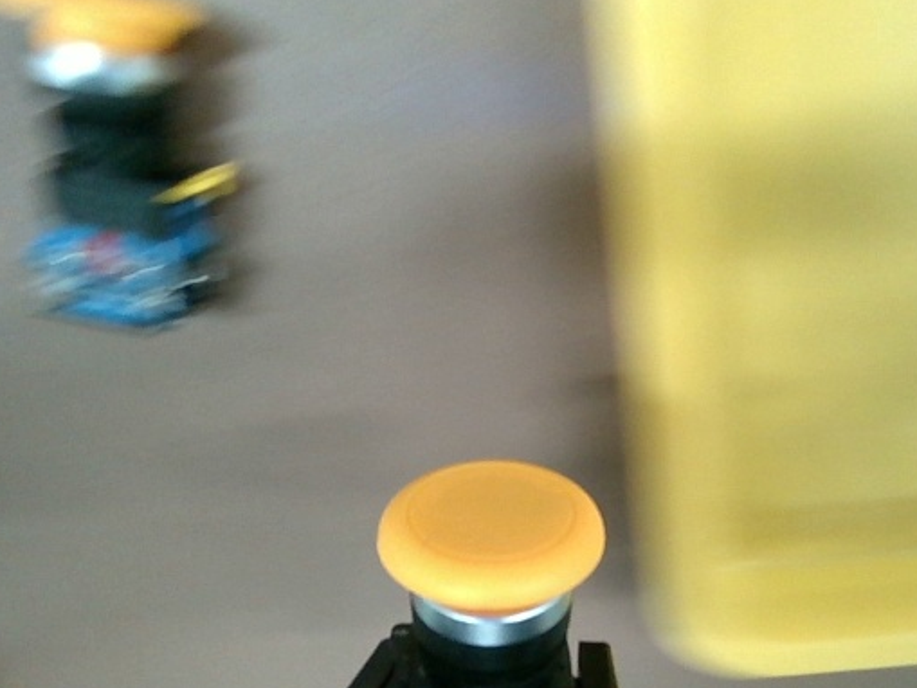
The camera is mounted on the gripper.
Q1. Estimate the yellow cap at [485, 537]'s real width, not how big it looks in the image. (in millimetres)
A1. About 40 mm.

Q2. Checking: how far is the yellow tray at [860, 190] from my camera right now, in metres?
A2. 0.191 m.

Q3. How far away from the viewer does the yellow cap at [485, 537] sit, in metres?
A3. 0.120 m or so.

